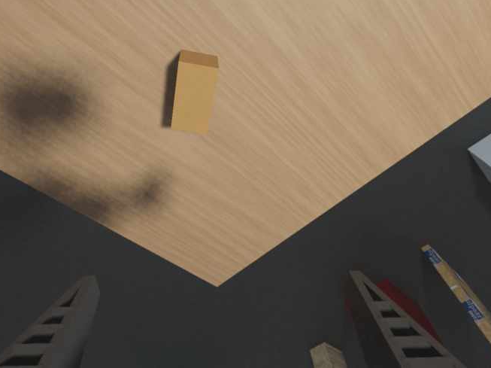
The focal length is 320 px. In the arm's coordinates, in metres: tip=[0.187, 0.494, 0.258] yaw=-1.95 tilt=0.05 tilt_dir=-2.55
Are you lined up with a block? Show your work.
Block: pixel (195, 91)
Going straight down, the gripper lands at: (210, 79)
Offset right in the image ~ -0.012 m
Offset up in the image ~ -0.009 m
Image right, in the arm's axes = (cos(yaw), sin(yaw)) = (cos(-1.95), sin(-1.95)) = (-0.370, -0.929)
Image up, in the arm's axes = (-sin(yaw), cos(yaw)) = (0.929, -0.370)
Move = offset right * image right + offset up * image up = -0.012 * (-0.370, -0.929) + (-0.009) * (0.929, -0.370) = (-0.004, 0.014) m
New position = tip + move = (0.187, 0.494) + (-0.004, 0.014) = (0.183, 0.508) m
Distance to move = sqrt((-0.004)**2 + 0.014**2) = 0.015 m
Lined up (within 0.02 m)? 0.015 < 0.02, so yes
